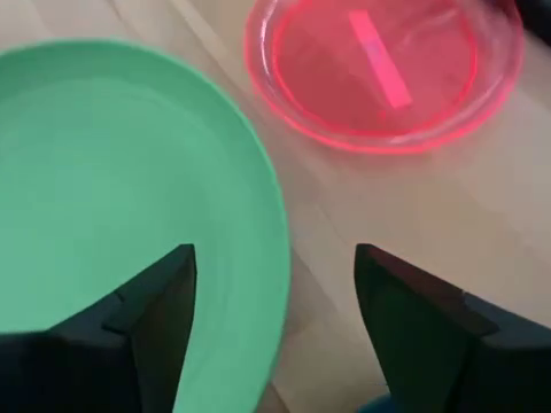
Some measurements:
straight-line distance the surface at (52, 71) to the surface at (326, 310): 207 mm.
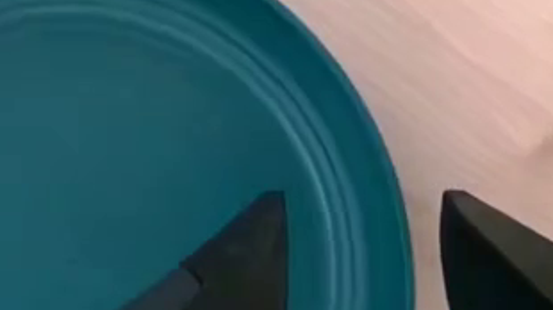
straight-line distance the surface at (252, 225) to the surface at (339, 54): 107 mm.
